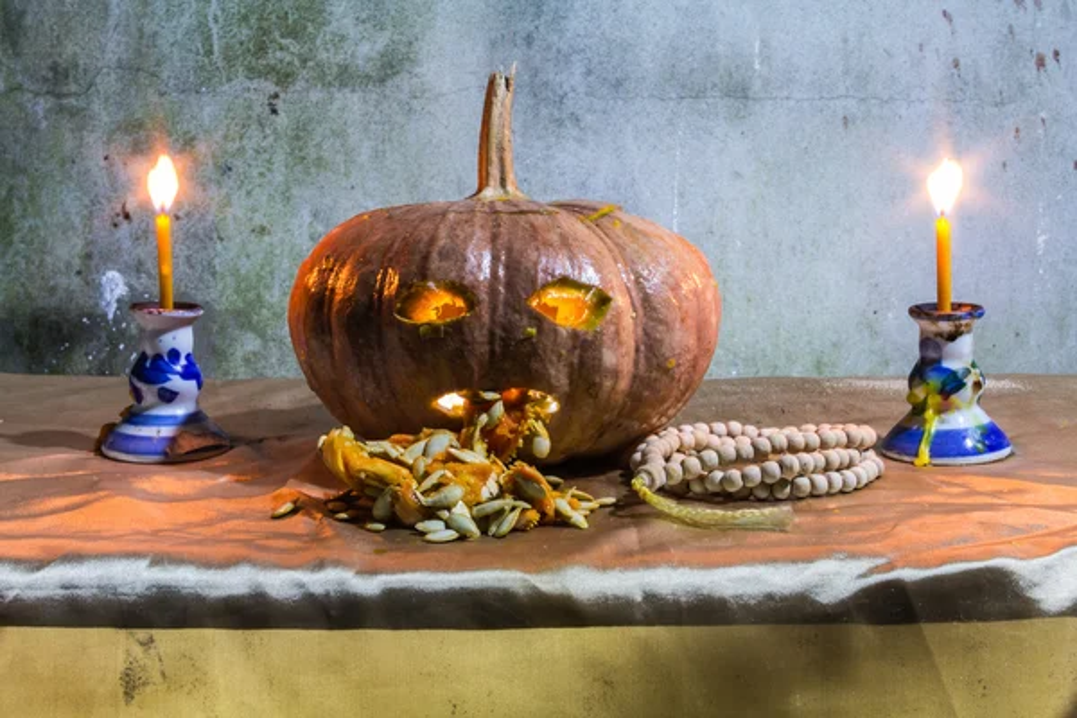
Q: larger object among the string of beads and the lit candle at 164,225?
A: string of beads
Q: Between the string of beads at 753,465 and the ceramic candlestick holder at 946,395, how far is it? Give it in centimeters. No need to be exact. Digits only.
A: 14
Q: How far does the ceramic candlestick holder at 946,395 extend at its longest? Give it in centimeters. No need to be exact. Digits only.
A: 9
